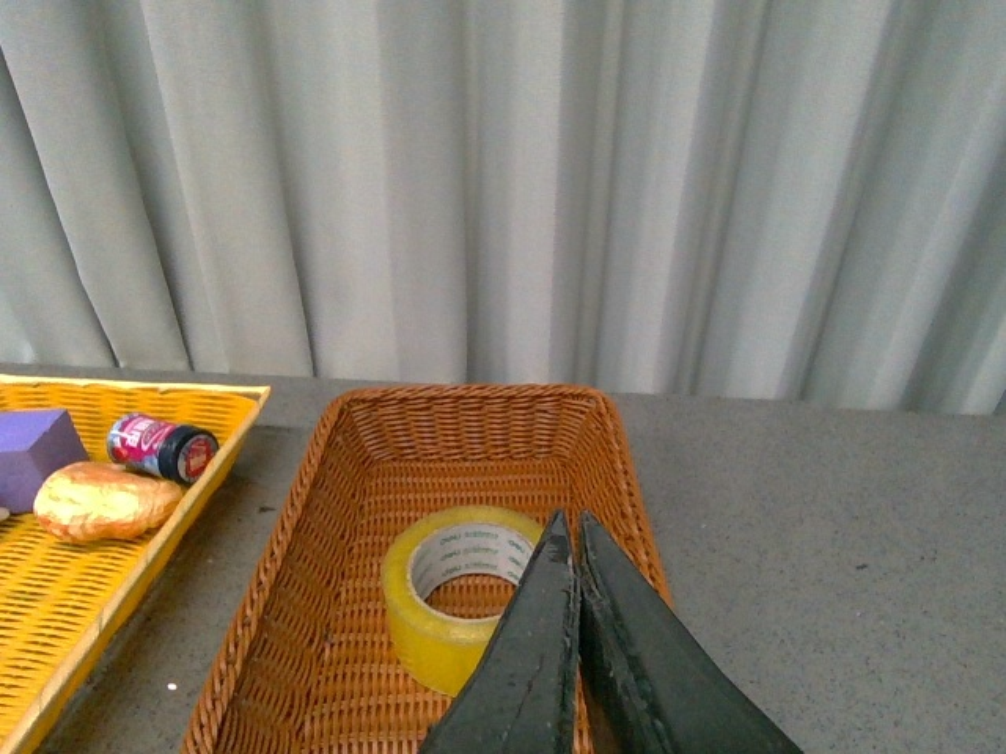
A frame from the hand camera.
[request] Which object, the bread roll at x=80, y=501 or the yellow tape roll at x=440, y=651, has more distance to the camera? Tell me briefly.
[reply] I'd go with the bread roll.
